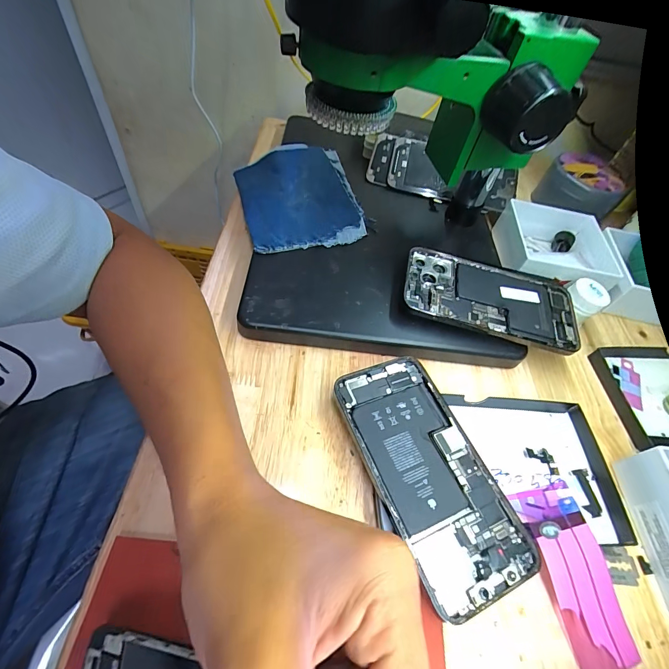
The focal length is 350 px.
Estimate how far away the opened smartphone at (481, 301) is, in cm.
32.2
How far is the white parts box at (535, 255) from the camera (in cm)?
39.8
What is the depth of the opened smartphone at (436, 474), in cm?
24.3
